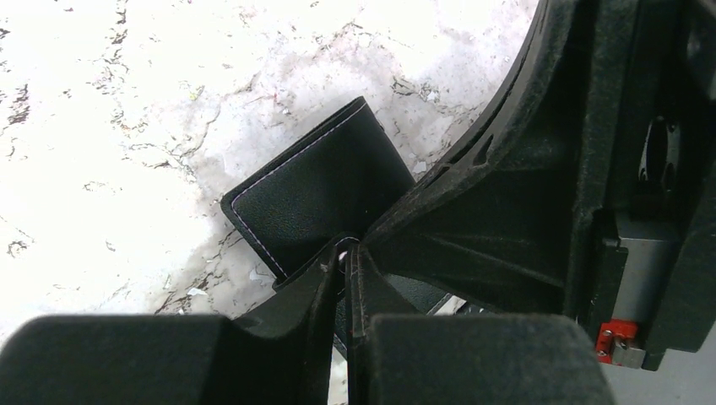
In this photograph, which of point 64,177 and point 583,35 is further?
point 64,177

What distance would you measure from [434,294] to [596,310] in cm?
9.0

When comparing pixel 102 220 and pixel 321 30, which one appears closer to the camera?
pixel 102 220

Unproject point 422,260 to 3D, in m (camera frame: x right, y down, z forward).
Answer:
(0.022, 0.019, 0.131)

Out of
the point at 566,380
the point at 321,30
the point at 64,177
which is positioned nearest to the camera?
the point at 566,380

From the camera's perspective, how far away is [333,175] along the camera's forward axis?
14.9cm

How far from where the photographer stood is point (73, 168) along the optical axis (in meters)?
0.125

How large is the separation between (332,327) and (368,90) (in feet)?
0.367

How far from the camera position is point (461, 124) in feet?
0.658

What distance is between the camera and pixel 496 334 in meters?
0.033

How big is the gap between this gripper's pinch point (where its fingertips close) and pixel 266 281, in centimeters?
3.9

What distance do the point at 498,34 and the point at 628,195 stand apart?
163 mm

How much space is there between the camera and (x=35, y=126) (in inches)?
4.71

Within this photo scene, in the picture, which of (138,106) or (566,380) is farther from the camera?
(138,106)

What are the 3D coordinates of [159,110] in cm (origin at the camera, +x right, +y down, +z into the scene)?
(-7.5, -3.6, 13.5)

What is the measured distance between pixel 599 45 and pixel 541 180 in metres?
0.034

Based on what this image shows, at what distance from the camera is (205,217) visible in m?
0.146

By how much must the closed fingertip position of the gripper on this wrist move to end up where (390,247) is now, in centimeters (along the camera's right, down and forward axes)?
(1.8, -0.4, -1.4)

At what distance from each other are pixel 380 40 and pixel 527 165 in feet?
0.378

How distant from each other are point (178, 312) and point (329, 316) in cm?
7.7

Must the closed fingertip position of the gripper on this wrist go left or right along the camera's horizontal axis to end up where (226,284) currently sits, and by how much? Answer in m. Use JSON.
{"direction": "left", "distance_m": 0.049}

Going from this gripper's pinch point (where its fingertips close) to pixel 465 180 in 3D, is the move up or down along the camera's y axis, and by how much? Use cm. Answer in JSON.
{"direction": "up", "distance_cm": 2.5}

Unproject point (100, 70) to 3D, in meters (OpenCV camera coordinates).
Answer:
(-0.091, -0.048, 0.126)

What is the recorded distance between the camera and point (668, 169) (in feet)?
0.257

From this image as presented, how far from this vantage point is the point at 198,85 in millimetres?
141

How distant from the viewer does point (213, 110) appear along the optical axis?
144 mm

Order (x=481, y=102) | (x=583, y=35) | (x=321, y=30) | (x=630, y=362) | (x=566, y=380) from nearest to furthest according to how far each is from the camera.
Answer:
(x=566, y=380), (x=583, y=35), (x=630, y=362), (x=321, y=30), (x=481, y=102)
